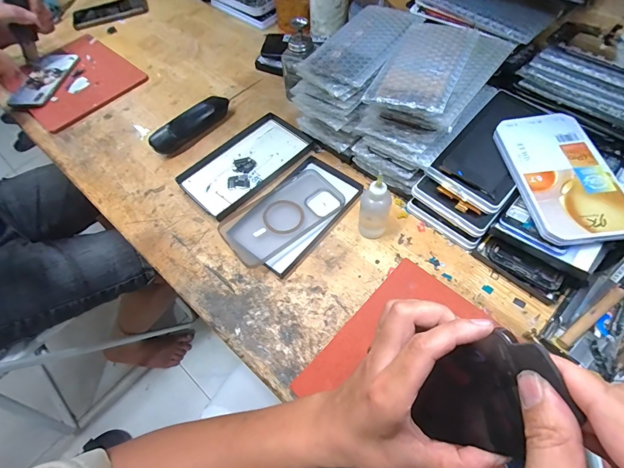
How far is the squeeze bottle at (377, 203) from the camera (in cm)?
38.9
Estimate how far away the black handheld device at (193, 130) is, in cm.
52.7
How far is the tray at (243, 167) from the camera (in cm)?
50.3
